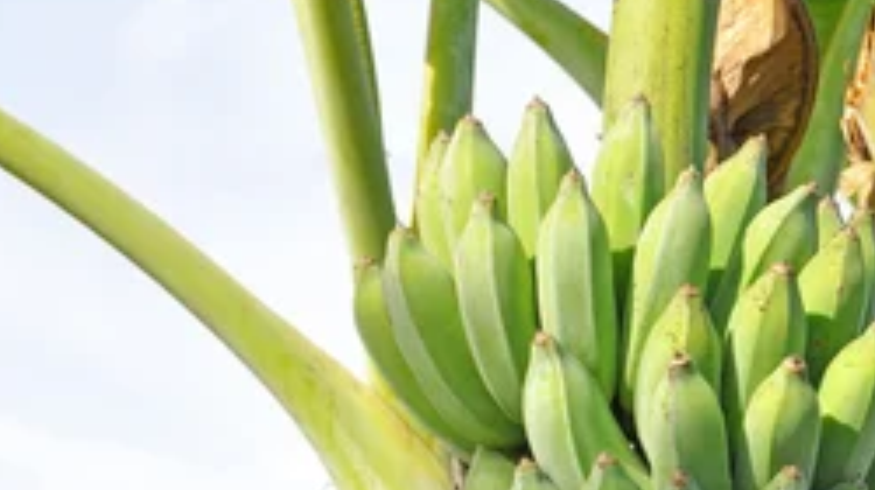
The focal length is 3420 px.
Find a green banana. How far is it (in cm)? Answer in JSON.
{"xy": [666, 264], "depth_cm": 175.9}
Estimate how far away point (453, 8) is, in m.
2.616
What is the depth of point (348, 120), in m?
2.512
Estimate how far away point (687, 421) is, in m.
1.708
